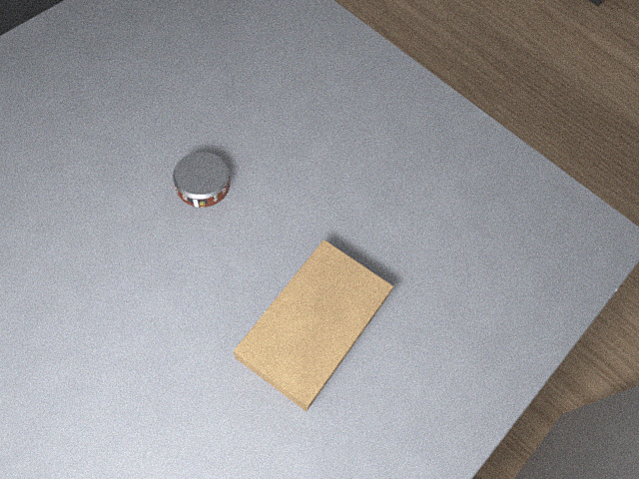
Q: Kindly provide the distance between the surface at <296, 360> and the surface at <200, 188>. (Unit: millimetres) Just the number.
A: 301
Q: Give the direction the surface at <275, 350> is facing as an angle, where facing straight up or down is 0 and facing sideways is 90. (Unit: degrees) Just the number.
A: 0
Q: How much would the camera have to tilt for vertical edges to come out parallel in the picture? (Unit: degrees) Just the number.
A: 63
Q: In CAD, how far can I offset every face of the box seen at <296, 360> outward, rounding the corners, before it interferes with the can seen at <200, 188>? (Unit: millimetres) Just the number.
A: 172
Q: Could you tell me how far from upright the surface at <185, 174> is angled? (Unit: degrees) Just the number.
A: 90
